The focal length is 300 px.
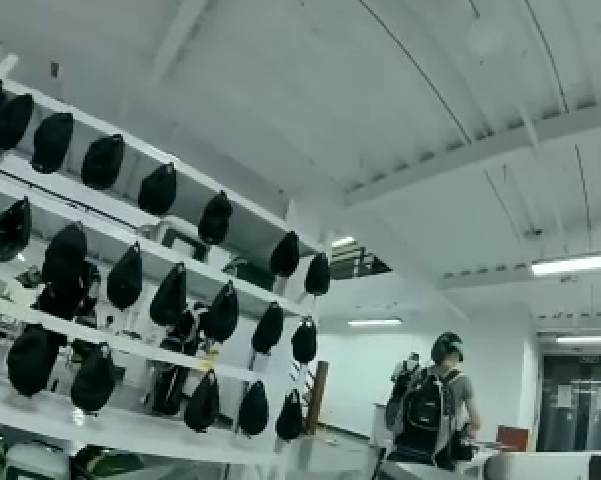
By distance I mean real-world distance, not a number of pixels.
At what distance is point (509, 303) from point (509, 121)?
3.324 m

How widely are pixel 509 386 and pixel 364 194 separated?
11.407 feet

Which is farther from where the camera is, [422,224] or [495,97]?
[422,224]

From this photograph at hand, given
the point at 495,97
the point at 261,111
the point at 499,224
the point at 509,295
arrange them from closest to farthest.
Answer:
the point at 495,97
the point at 261,111
the point at 499,224
the point at 509,295

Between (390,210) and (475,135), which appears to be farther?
(390,210)

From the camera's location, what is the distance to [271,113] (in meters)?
2.339

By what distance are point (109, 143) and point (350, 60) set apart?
4.869 feet

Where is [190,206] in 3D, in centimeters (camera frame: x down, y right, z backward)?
(-19.9, -59.5, -161.6)

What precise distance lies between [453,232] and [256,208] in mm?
2345

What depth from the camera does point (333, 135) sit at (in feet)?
7.943

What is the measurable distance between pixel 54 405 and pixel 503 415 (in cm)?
494.0

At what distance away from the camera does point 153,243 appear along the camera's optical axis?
1209 millimetres

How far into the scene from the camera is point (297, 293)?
2.002 meters

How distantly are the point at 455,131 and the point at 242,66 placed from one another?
1.539m

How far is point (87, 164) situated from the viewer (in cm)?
107.7

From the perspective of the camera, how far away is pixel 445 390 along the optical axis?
149.2 cm

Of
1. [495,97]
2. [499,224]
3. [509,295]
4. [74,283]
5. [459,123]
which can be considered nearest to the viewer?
[74,283]

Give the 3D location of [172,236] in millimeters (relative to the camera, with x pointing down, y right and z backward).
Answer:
(-37, -628, -1436)

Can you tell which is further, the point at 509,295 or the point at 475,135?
the point at 509,295

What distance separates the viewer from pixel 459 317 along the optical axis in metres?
4.327

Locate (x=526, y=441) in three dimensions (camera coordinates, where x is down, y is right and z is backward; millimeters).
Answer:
(2431, 3044, -2783)

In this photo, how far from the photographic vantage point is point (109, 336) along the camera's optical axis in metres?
0.989

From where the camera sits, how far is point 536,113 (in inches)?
67.91
